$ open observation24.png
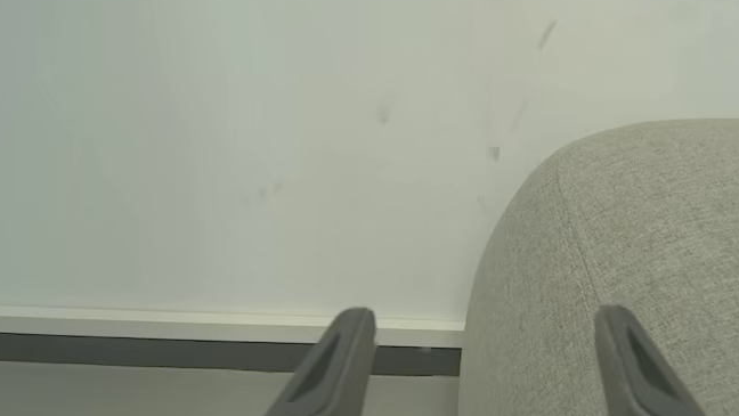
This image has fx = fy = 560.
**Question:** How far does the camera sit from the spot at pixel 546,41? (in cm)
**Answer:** ~40.8 centimeters

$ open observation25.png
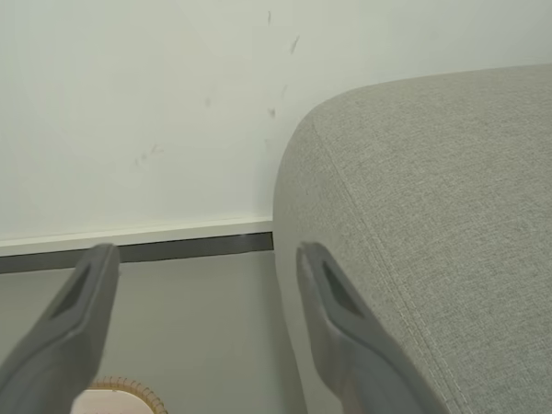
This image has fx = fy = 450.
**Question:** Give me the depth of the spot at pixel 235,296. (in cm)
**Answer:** ~70.0 centimeters

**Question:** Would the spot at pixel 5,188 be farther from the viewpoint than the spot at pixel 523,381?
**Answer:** yes

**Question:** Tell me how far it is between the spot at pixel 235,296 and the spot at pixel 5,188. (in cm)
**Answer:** ~40.1 centimeters

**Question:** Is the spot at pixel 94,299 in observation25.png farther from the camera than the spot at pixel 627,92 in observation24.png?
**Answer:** no

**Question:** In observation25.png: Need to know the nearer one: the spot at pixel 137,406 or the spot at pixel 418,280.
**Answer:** the spot at pixel 418,280

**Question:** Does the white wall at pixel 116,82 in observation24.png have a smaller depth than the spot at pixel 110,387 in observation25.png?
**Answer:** no

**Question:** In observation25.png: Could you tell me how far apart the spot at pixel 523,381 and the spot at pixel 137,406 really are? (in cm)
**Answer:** ~34.1 centimeters

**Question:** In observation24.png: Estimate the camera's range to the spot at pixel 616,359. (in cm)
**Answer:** ~8.2 centimeters

